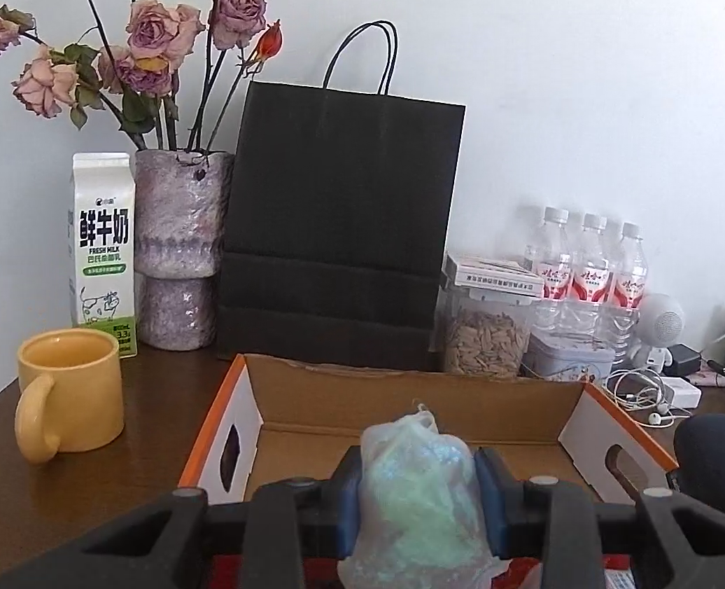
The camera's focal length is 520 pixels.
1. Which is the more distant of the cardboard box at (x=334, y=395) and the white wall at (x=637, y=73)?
The white wall is deeper.
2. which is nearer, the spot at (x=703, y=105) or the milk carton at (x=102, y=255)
The milk carton at (x=102, y=255).
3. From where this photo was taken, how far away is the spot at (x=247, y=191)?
57.6 cm, roughly.
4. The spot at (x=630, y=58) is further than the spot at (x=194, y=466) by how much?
The spot at (x=630, y=58) is 36.9 cm farther back.
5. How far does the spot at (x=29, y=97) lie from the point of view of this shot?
The spot at (x=29, y=97) sits about 42.0 cm away.
